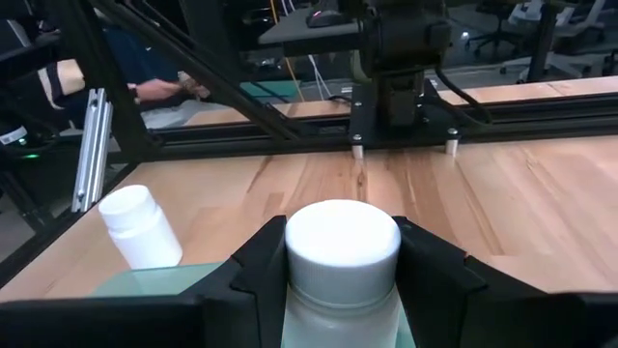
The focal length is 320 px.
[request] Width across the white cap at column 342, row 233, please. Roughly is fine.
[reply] roughly 1 inch
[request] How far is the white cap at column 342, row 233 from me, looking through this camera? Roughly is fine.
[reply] roughly 4 inches
